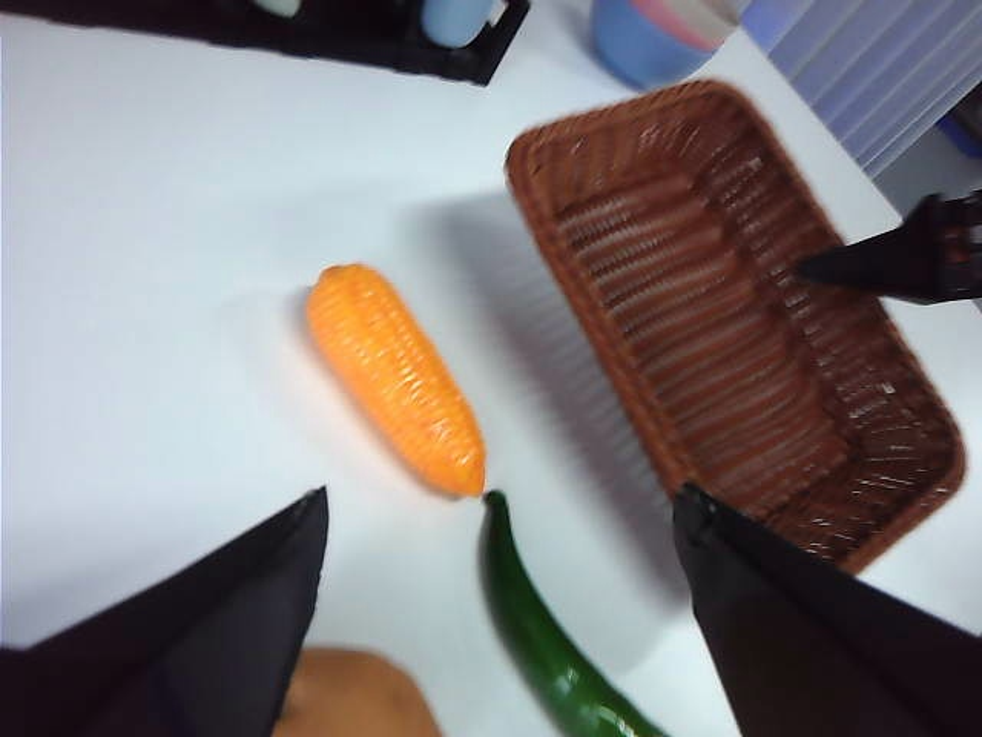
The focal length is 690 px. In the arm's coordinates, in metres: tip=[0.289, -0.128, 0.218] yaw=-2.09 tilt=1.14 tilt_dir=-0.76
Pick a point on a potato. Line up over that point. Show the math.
Potato: at (355, 699)
Going straight down, the gripper lands at: (313, 703)
Error right in the picture ≈ 0.013 m
Error up in the picture ≈ 0.003 m
Picture right, in the arm's axes = (cos(yaw), sin(yaw)) = (cos(-2.09), sin(-2.09)) = (-0.496, -0.868)
Picture up, in the arm's axes = (-sin(yaw), cos(yaw)) = (0.868, -0.496)
Move = error right × picture right + error up × picture up = 0.013 × (-0.496, -0.868) + 0.003 × (0.868, -0.496) = (-0.004, -0.013) m
Goal = tip + move = (0.289, -0.128) + (-0.004, -0.013) = (0.285, -0.141) m
Distance to move = √((-0.004)² + (-0.013)²) = 0.014 m
Lined up before moving (within 0.02 m)? 0.014 < 0.02, so yes
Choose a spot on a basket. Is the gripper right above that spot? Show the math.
Basket: at (737, 337)
Going straight down, the gripper lands at: (313, 703)
Error right in the picture ≈ 0.240 m
Error up in the picture ≈ 0.258 m
Picture right, in the arm's axes = (cos(yaw), sin(yaw)) = (cos(-2.09), sin(-2.09)) = (-0.496, -0.868)
Picture up, in the arm's axes = (-sin(yaw), cos(yaw)) = (0.868, -0.496)
Move = error right × picture right + error up × picture up = 0.240 × (-0.496, -0.868) + 0.258 × (0.868, -0.496) = (0.105, -0.336) m
Goal = tip + move = (0.289, -0.128) + (0.105, -0.336) = (0.394, -0.464) m
Distance to move = √(0.105² + (-0.336)²) = 0.352 m
Lined up (within 0.02 m)? 0.352 ≥ 0.02, so no
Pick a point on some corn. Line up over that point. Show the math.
Corn: at (398, 373)
Going straight down, the gripper lands at: (313, 703)
Error right in the picture ≈ 0.016 m
Error up in the picture ≈ 0.152 m
Picture right, in the arm's axes = (cos(yaw), sin(yaw)) = (cos(-2.09), sin(-2.09)) = (-0.496, -0.868)
Picture up, in the arm's axes = (-sin(yaw), cos(yaw)) = (0.868, -0.496)
Move = error right × picture right + error up × picture up = 0.016 × (-0.496, -0.868) + 0.152 × (0.868, -0.496) = (0.124, -0.089) m
Goal = tip + move = (0.289, -0.128) + (0.124, -0.089) = (0.413, -0.217) m
Distance to move = √(0.124² + (-0.089)²) = 0.153 m
Lined up before moving (within 0.02 m)? 0.153 ≥ 0.02, so no
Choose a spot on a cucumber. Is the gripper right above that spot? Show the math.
Cucumber: at (545, 630)
Going straight down, the gripper lands at: (313, 703)
Error right in the picture ≈ 0.107 m
Error up in the picture ≈ 0.053 m
Picture right, in the arm's axes = (cos(yaw), sin(yaw)) = (cos(-2.09), sin(-2.09)) = (-0.496, -0.868)
Picture up, in the arm's axes = (-sin(yaw), cos(yaw)) = (0.868, -0.496)
Move = error right × picture right + error up × picture up = 0.107 × (-0.496, -0.868) + 0.053 × (0.868, -0.496) = (-0.007, -0.119) m
Goal = tip + move = (0.289, -0.128) + (-0.007, -0.119) = (0.282, -0.247) m
Distance to move = √((-0.007)² + (-0.119)²) = 0.119 m
Lined up (within 0.02 m)? 0.119 ≥ 0.02, so no
